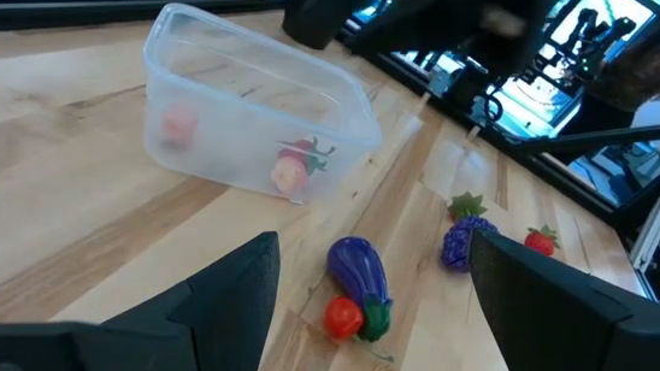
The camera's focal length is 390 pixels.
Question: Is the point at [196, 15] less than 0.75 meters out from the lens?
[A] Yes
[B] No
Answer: A

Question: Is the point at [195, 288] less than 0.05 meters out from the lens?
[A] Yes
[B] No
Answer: B

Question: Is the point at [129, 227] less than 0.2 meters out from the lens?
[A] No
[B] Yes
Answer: A

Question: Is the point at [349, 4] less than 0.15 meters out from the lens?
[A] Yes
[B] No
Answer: B

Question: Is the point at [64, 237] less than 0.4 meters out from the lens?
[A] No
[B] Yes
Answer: B

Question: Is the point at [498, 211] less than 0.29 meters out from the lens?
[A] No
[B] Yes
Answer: A

